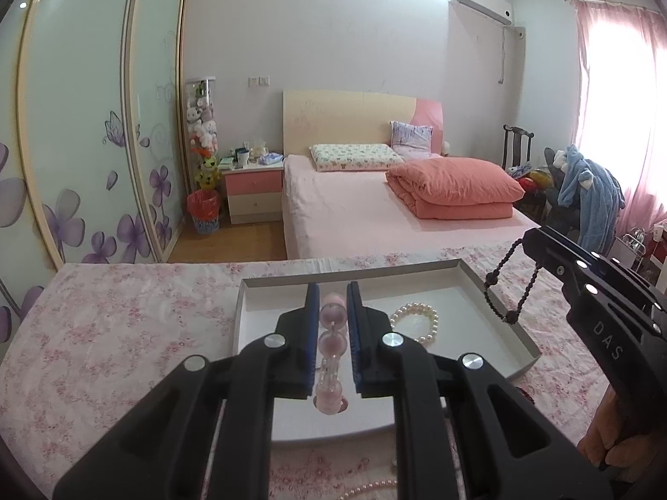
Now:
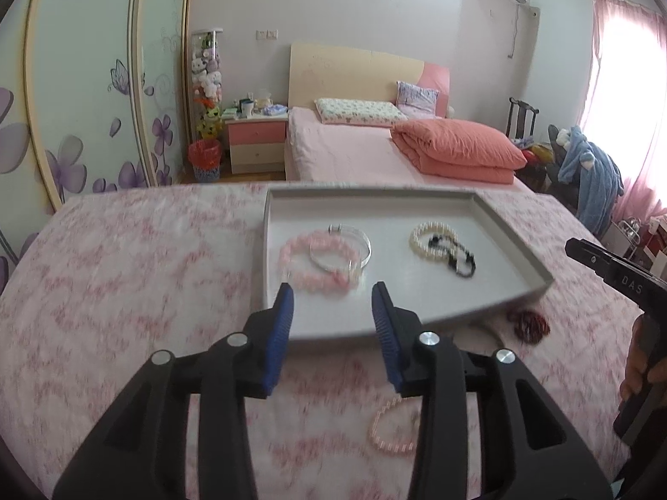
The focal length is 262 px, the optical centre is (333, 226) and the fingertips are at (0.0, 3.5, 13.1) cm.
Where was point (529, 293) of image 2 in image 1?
[516, 372]
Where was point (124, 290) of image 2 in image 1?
[115, 372]
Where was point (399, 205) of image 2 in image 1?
[377, 284]
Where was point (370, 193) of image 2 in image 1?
[349, 275]
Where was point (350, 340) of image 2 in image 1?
[314, 440]
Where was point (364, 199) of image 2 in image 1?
[340, 282]
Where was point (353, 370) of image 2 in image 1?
[316, 463]
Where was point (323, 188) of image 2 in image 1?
[298, 274]
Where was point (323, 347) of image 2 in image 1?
[285, 446]
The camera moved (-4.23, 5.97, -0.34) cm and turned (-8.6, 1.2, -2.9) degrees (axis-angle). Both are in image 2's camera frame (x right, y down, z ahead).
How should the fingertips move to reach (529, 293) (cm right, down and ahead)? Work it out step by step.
Match in image 1: (516, 372)
Lens distortion: too large to triangulate
Estimated depth ~ 21.5 cm
Right of the camera ~ 21.0 cm
Down from the camera ~ 7.1 cm
Offset = (right, down, depth) - fingertips = (21.0, 7.1, 21.5) - (0.0, 3.5, 13.1) = (21.0, 3.6, 8.4) cm
Between the fingers? no
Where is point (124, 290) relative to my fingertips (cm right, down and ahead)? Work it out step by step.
Match in image 1: (115, 372)
Lens distortion: too large to triangulate
Estimated depth ~ 20.7 cm
Right of the camera ~ -22.2 cm
Down from the camera ~ 6.7 cm
Offset = (right, down, depth) - fingertips = (-22.2, 6.7, 20.7) - (0.0, 3.5, 13.1) = (-22.2, 3.2, 7.6) cm
Between the fingers? no
